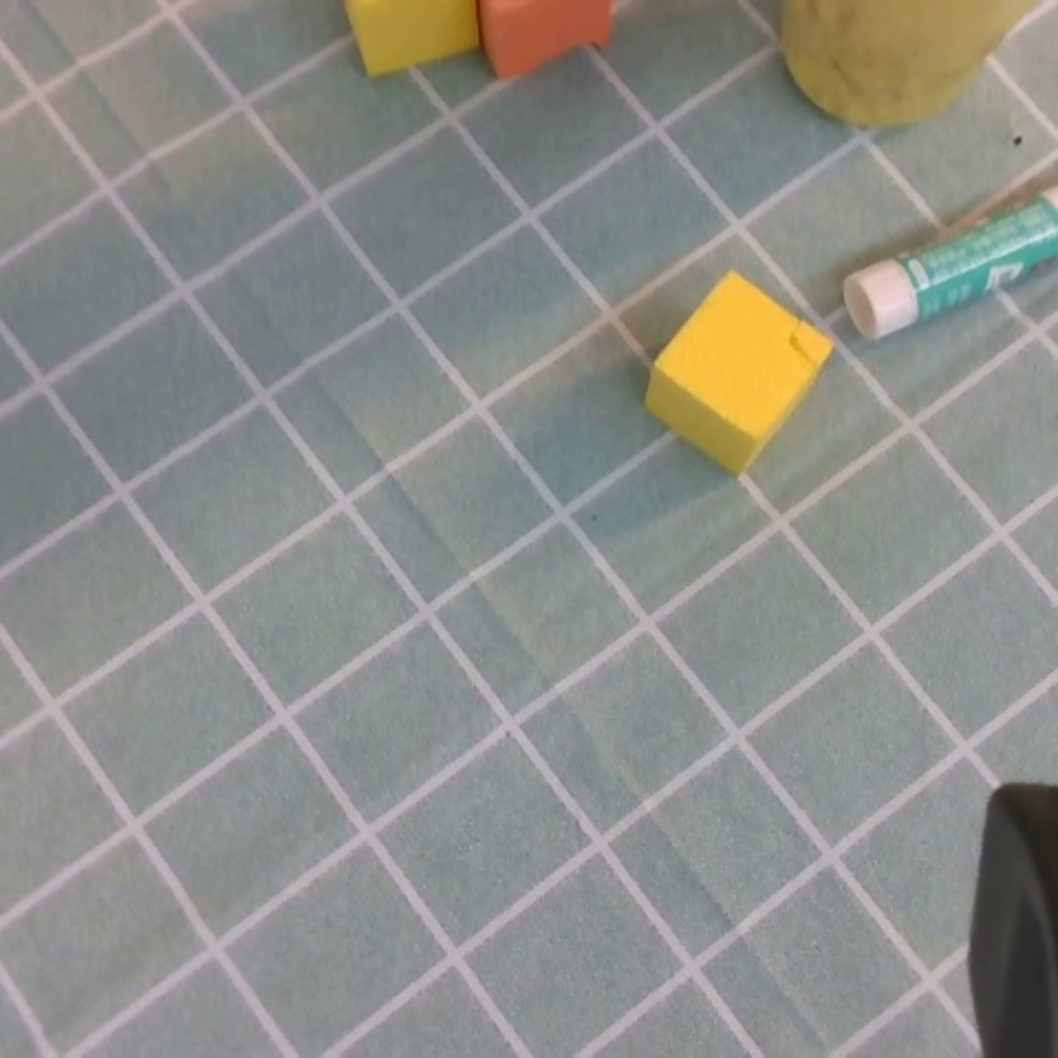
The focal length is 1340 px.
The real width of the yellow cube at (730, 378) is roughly 4 centimeters.
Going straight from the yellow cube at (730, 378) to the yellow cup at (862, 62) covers 10 centimeters.
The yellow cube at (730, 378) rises 4 centimeters from the table.
